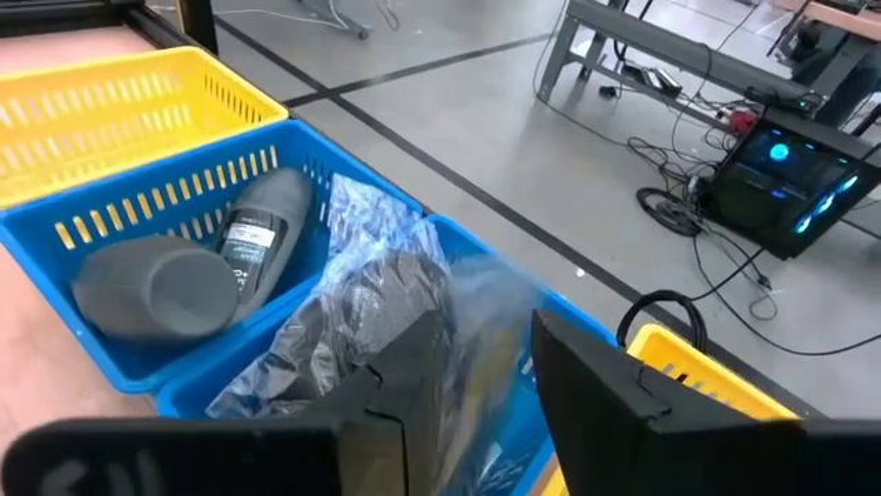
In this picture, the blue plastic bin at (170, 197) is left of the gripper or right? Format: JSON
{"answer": "left"}
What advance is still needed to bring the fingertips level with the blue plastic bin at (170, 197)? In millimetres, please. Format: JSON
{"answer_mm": 133}
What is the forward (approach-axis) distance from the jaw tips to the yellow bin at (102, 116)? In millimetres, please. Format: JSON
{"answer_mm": 205}
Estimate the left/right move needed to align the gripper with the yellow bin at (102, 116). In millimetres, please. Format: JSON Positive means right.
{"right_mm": -234}
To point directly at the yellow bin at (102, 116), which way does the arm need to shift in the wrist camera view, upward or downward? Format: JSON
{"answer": "up"}
